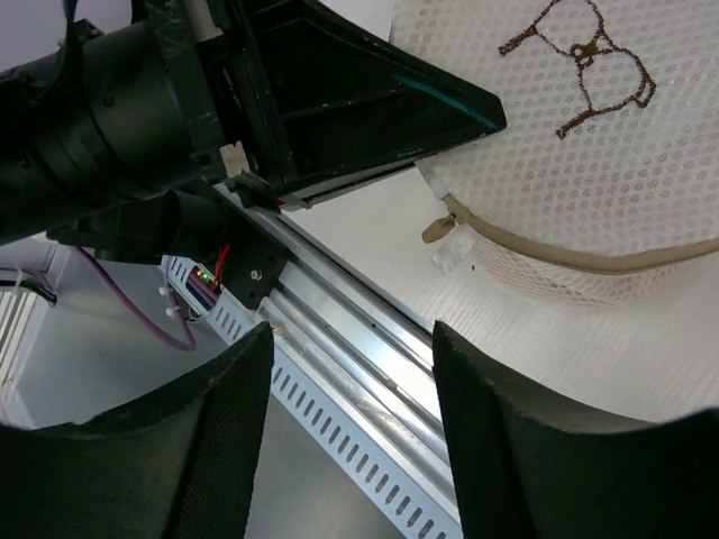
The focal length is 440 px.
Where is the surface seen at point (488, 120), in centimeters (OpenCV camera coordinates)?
(4.7, -5.3, 15.6)

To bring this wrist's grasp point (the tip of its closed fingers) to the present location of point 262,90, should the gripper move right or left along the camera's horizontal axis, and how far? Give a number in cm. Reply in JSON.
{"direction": "left", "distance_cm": 2.8}

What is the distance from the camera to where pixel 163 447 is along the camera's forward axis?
0.208 feet

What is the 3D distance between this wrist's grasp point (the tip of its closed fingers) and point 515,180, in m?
0.079

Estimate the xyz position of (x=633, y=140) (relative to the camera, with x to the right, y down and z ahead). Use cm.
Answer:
(9.6, -4.5, 15.1)

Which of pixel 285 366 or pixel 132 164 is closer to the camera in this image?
pixel 132 164

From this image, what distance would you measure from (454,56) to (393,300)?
21.5 centimetres

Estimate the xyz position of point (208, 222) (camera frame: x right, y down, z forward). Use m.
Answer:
(-0.141, -0.045, 0.416)

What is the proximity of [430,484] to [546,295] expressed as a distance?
0.523 feet

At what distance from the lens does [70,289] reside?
24.33 inches

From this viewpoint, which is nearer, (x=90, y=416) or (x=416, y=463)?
(x=416, y=463)

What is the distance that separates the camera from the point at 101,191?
0.157 m

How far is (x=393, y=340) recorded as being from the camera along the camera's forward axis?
345 mm

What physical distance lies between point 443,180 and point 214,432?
0.116 meters

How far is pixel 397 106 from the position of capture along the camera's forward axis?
0.509 feet

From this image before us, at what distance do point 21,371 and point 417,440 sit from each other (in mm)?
669

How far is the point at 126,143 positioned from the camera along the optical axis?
0.145 metres

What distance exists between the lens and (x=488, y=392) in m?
0.088

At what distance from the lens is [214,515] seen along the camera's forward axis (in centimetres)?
8.5

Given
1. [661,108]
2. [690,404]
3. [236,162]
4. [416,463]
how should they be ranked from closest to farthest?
[236,162] → [661,108] → [690,404] → [416,463]

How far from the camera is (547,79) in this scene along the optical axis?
0.156 m

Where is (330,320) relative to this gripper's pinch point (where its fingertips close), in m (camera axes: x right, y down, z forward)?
(-0.021, 0.022, 0.229)

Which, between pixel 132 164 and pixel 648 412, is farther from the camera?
pixel 648 412

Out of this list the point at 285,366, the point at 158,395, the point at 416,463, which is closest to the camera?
the point at 158,395

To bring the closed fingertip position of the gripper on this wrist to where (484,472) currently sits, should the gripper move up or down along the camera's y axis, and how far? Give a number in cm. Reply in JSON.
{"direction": "down", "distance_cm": 2.0}

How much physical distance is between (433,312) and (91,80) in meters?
0.254

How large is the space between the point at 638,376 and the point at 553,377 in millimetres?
47
